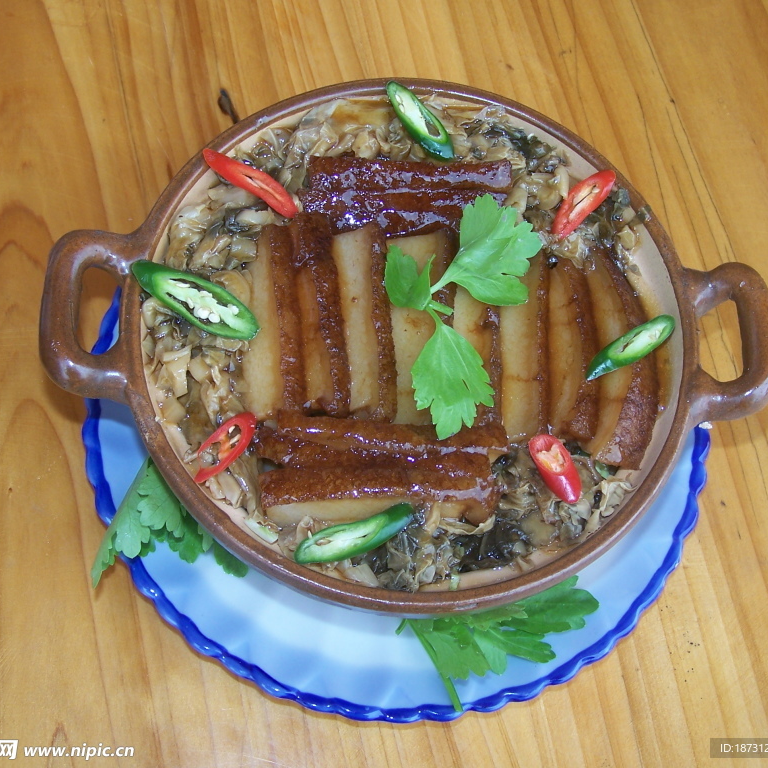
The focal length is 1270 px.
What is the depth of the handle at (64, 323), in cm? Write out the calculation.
Opposite edges: (95, 230), (81, 396)
True size: about 5.9 cm
Apparent size = sqrt((95 - 81)^2 + (396 - 230)^2) = 167 px
Distance = focal length * true size / apparent size = 1270 * 5.9 / 167 = 44.9 cm
